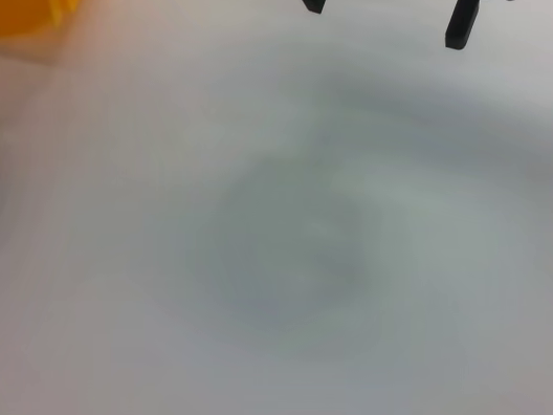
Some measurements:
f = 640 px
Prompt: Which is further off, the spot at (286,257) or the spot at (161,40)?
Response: Of the pair the spot at (286,257) and the spot at (161,40), the one farther out is the spot at (161,40).

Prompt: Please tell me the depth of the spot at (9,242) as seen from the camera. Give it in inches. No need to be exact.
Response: The range from the camera to the spot at (9,242) is 12 inches.

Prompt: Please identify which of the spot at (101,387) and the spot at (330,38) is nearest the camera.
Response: Between the spot at (101,387) and the spot at (330,38), the one closer to the camera is the spot at (101,387).

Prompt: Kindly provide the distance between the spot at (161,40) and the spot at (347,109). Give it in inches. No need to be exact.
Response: distance from the spot at (161,40) to the spot at (347,109) is roughly 5 inches

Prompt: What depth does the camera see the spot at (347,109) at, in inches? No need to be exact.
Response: The spot at (347,109) sits 15 inches from the camera.

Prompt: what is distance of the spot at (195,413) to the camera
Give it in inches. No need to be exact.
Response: Looking through the camera, the spot at (195,413) is about 11 inches away.

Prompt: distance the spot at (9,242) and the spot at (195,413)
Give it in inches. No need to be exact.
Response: The distance from the spot at (9,242) to the spot at (195,413) is 5 inches.

